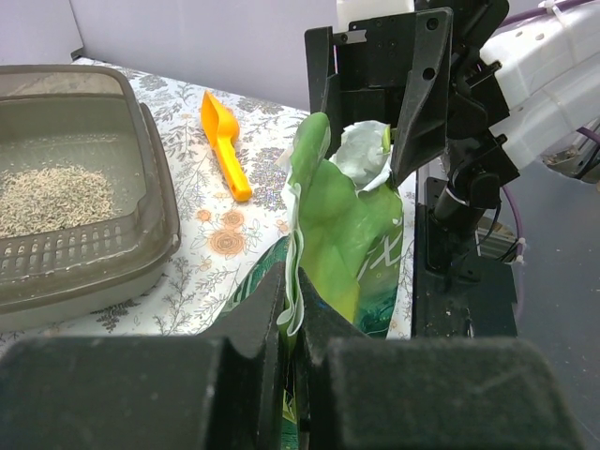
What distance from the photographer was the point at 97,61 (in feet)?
2.560

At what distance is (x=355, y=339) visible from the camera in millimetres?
34

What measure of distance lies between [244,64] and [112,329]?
573 mm

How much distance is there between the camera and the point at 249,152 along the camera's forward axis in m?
0.598

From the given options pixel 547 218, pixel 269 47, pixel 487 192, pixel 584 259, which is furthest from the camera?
pixel 269 47

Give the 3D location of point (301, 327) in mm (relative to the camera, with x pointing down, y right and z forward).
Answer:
(23, 2, 87)

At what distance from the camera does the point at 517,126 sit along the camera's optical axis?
0.395 metres

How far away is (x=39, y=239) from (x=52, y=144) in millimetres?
275

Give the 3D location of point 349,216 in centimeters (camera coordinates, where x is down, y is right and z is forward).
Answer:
(-0.7, 3.0, 19.4)

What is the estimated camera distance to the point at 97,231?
1.147 feet

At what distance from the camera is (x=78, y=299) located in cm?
32.8

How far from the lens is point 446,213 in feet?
1.631

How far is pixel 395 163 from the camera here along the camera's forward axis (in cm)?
23.1

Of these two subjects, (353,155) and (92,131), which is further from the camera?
(92,131)

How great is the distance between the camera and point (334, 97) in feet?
0.936

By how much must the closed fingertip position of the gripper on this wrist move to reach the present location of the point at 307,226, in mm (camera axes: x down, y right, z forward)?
(-19, 8, 19)

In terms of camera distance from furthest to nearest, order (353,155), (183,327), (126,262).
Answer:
(183,327) > (126,262) > (353,155)

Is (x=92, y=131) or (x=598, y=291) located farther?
(x=92, y=131)

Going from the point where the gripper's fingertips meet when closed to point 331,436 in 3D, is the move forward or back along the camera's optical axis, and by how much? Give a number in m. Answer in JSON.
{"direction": "back", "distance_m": 0.116}

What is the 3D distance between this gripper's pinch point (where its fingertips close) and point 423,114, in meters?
0.176

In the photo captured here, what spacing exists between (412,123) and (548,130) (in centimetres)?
24.6

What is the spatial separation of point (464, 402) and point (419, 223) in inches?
20.66

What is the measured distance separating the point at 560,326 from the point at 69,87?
707 mm

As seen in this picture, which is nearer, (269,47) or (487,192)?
(487,192)

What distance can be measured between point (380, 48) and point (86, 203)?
0.389 m

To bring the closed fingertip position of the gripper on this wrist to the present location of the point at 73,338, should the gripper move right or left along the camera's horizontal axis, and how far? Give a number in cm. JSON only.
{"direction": "left", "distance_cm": 1.9}

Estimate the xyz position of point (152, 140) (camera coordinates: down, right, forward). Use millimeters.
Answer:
(-110, -174, 455)
